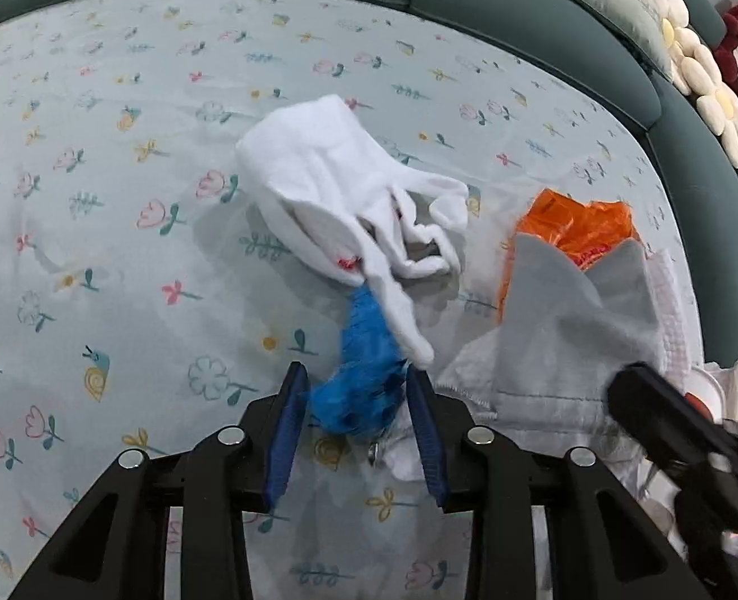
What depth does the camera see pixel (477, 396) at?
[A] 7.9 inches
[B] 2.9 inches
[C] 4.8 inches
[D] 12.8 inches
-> [C] 4.8 inches
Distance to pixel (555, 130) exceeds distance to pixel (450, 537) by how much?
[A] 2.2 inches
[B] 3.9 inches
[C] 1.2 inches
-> [B] 3.9 inches
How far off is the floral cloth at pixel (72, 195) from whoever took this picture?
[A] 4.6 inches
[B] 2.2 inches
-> [A] 4.6 inches
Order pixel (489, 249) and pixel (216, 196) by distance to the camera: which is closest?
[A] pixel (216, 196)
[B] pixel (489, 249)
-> [A] pixel (216, 196)
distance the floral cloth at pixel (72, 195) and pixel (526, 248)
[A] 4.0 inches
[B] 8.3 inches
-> [B] 8.3 inches
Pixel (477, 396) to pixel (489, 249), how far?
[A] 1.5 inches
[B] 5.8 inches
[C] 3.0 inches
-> [C] 3.0 inches
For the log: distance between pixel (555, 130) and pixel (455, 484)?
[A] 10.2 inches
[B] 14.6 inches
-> [A] 10.2 inches
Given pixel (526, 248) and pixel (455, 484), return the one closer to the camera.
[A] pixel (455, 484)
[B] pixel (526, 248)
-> [A] pixel (455, 484)
